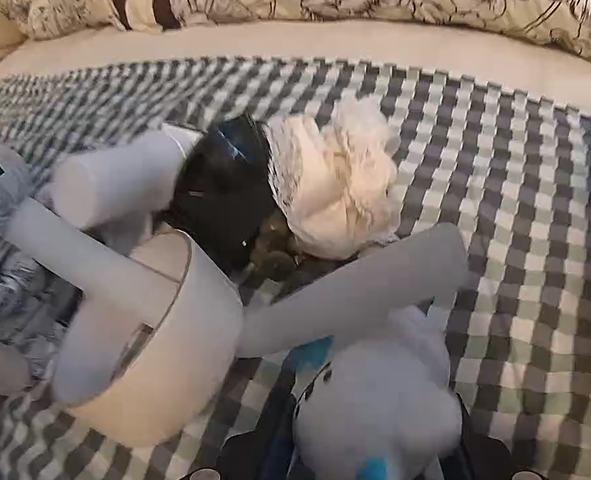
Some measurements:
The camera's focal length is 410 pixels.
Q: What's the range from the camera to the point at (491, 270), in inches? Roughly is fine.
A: around 7 in
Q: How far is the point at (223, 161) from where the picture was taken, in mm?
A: around 183 mm
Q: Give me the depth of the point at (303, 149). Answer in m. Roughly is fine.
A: around 0.15 m
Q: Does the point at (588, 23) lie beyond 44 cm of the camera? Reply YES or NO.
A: NO
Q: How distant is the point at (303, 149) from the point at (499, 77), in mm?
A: around 207 mm
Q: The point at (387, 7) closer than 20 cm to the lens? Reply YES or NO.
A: NO
